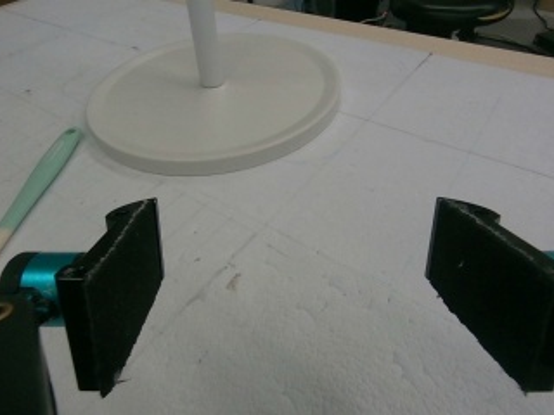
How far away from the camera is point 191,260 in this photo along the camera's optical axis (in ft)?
0.626

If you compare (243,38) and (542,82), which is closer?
(542,82)

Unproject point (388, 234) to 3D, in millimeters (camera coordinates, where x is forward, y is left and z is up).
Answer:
(198, -57, -14)

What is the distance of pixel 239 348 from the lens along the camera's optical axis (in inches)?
6.16

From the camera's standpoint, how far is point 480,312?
0.281ft

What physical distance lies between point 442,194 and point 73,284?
0.202 meters

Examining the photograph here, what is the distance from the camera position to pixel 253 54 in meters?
0.342

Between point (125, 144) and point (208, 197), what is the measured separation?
0.253ft

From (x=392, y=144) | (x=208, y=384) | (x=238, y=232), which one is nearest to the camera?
(x=208, y=384)

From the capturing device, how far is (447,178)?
22.7 cm

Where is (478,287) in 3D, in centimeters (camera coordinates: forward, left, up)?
(8.6, -4.5, -1.8)

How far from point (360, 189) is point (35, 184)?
0.685 ft

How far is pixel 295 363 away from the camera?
0.151 metres

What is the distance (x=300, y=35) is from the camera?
39.7 centimetres

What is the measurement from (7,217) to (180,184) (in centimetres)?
10.6

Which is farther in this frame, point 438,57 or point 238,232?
point 438,57

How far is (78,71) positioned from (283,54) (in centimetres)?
20.6

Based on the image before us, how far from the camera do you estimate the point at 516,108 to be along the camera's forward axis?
10.98 inches

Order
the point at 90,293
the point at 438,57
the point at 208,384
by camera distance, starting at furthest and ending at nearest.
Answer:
the point at 438,57, the point at 208,384, the point at 90,293

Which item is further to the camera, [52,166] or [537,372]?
[52,166]

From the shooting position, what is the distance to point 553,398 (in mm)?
142

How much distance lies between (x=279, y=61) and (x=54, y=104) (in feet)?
0.664

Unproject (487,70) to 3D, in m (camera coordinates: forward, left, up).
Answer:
(0.325, -0.176, 0.116)
